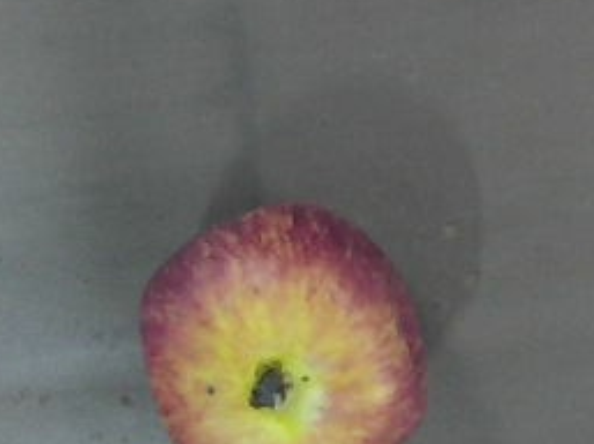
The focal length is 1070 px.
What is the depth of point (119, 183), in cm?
28.5
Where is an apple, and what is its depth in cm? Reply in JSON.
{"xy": [285, 354], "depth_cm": 22.6}
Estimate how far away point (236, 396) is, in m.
0.23
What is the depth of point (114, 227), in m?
0.29
